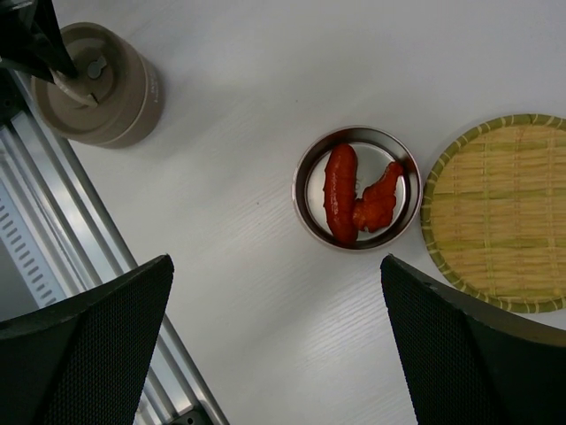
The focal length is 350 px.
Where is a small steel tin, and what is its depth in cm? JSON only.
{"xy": [376, 148], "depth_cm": 33.8}
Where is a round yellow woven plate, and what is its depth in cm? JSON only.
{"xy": [493, 210], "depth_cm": 32.3}
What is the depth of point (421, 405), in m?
0.109
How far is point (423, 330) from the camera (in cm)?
10.8
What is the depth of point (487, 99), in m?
0.331
